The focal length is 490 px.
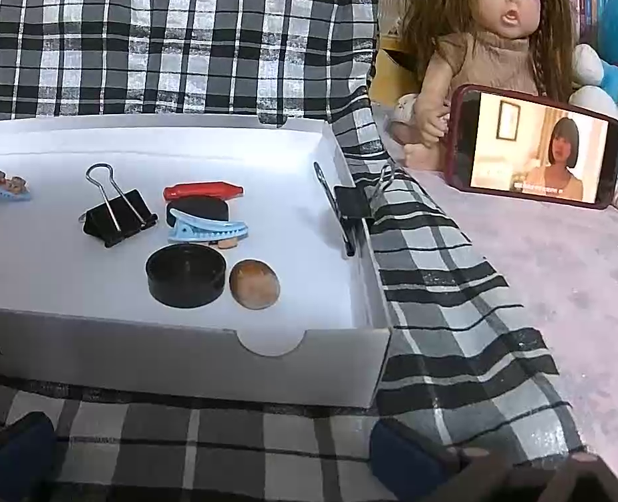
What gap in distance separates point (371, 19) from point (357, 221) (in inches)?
11.15

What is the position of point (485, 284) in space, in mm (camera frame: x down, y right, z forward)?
(15, 88, 236)

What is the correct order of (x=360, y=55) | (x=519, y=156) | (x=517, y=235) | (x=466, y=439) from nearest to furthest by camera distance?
1. (x=466, y=439)
2. (x=517, y=235)
3. (x=519, y=156)
4. (x=360, y=55)

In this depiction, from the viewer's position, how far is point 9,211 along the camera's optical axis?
0.261m

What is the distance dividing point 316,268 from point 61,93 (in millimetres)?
319

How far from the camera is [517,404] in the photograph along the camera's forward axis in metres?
0.165

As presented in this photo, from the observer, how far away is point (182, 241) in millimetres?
234

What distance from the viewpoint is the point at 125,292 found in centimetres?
20.7

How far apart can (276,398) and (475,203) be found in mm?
246

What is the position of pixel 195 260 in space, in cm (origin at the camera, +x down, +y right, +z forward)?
(0.4, -4.9, 21.4)

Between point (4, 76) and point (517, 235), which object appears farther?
point (4, 76)

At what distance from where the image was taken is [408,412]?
170mm

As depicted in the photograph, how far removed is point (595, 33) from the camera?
1.513ft

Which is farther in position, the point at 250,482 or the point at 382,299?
the point at 382,299

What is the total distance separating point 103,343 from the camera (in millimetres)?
145

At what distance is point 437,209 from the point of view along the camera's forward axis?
305mm

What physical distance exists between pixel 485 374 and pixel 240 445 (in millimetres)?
101
